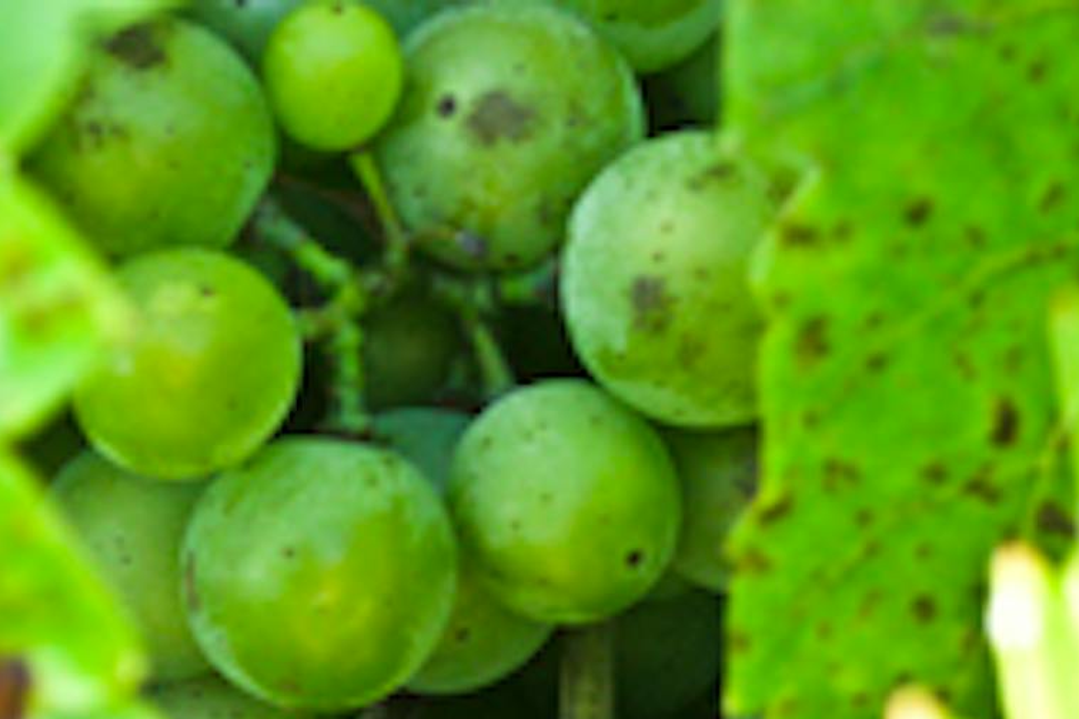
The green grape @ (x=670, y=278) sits 0.182 m from the camera.
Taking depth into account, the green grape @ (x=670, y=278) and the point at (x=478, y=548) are 0.019 m apart.
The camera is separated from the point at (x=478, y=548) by 0.191 m.
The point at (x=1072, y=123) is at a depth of 0.161 m.
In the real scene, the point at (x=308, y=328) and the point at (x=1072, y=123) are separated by 0.045 m, point to point.
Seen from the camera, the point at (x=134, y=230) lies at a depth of 0.186 m.
